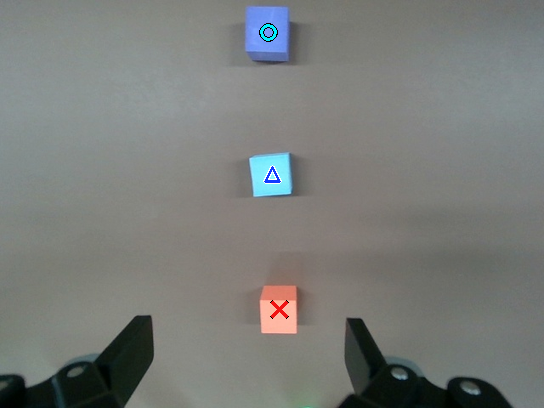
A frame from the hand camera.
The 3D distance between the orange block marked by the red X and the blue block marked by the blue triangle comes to 9 inches.
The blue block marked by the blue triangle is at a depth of 20 inches.
